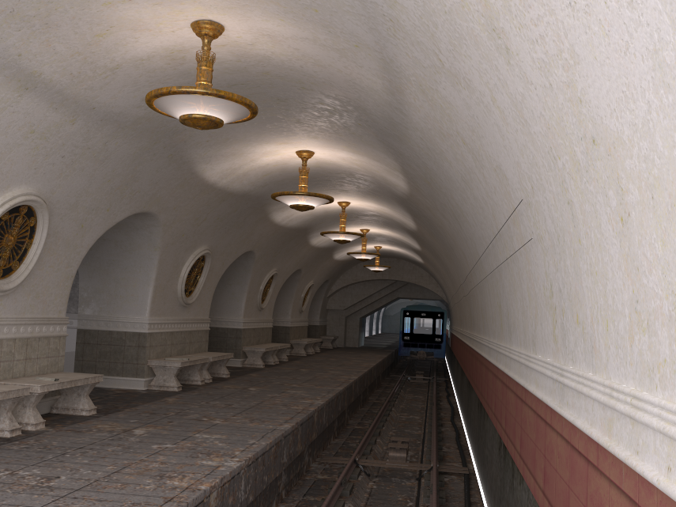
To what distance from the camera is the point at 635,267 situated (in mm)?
2315

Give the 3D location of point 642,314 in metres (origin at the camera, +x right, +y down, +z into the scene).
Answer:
(0.99, 0.20, 2.28)

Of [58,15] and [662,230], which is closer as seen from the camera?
[662,230]

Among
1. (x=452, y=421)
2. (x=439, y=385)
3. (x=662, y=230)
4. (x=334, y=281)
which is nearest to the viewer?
(x=662, y=230)

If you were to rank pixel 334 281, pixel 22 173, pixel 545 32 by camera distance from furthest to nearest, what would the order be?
pixel 334 281
pixel 22 173
pixel 545 32

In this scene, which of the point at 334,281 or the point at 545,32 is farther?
the point at 334,281

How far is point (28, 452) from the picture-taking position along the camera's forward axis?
6560mm

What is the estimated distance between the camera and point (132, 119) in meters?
8.20

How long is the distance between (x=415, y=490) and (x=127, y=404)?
175 inches

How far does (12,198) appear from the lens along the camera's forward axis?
7.48 metres

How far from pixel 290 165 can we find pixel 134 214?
278 centimetres

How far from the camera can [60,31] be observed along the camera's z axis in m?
6.07

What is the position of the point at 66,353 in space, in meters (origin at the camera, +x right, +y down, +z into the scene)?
(-4.74, 1.75, 12.19)

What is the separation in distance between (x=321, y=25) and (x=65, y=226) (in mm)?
4708

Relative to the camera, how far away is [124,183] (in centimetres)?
943

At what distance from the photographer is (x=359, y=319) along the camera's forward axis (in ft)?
107

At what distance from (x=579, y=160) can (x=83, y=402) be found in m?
7.80

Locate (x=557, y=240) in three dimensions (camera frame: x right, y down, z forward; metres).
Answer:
(1.13, -0.06, 3.62)

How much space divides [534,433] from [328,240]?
17079 millimetres

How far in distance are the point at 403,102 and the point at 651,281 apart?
4.55 meters

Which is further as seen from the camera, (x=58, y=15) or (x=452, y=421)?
(x=452, y=421)

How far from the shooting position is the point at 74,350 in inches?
479

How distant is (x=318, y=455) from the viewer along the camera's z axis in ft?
39.4
